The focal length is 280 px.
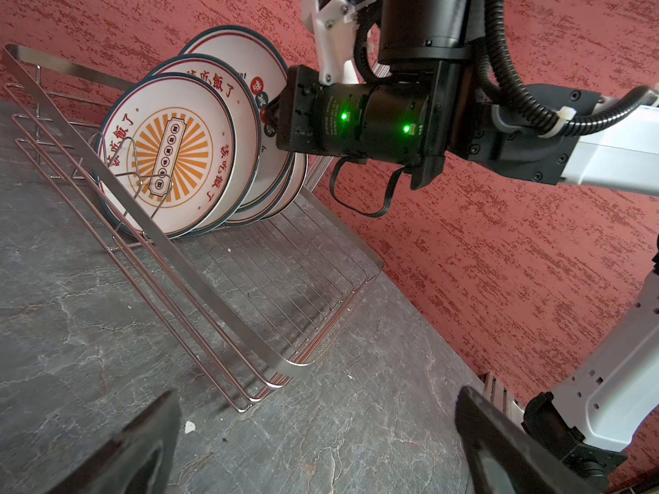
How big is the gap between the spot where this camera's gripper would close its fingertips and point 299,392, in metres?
0.246

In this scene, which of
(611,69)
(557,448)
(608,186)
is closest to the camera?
(608,186)

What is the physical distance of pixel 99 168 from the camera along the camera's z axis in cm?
21.1

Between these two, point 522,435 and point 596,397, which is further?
point 596,397

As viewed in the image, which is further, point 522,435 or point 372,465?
point 372,465

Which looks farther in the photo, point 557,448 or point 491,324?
point 491,324

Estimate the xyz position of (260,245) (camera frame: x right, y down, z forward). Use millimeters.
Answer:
(-123, -3, 485)

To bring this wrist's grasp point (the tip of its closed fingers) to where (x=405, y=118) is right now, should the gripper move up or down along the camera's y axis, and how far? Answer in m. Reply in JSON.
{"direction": "up", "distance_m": 0.133}

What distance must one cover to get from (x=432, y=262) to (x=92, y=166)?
73.6 cm

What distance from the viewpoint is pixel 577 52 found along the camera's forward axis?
0.605 metres

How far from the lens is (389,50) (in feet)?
0.612

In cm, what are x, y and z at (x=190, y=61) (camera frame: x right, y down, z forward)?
(-16.4, -20.5, 31.9)

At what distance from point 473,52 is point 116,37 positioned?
0.506m

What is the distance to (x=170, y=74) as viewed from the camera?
1.018 ft

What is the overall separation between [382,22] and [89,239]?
33.8cm

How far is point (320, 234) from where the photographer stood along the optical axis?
27.05 inches

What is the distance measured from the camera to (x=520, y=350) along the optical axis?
67.3cm

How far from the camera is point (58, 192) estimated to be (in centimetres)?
30.1

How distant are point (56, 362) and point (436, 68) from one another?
0.333 m

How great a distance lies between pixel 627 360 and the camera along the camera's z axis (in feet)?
0.973

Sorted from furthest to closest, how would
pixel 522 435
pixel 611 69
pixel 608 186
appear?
pixel 611 69, pixel 608 186, pixel 522 435

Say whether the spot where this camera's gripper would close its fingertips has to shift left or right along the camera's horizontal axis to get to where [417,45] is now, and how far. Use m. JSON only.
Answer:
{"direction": "right", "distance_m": 0.061}

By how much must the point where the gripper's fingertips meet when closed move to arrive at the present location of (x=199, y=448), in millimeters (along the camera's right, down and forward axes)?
(-99, 100, 124)

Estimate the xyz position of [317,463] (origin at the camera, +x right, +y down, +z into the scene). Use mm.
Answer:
(-12, 197, 271)

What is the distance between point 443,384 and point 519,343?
0.918 ft

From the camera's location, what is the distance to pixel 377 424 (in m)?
0.355

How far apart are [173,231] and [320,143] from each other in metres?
0.181
